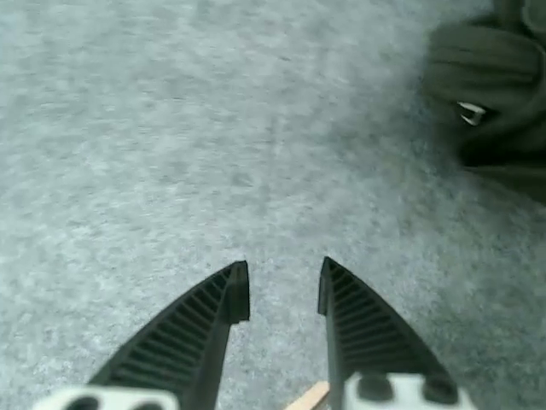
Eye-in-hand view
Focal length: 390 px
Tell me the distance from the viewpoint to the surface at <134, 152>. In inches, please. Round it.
7 inches
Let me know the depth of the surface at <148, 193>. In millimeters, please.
191 millimeters
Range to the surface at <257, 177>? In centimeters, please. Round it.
18 centimeters
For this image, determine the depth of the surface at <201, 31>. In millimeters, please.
175 millimeters
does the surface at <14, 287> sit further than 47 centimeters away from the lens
No
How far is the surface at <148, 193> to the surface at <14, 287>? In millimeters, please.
92 millimeters
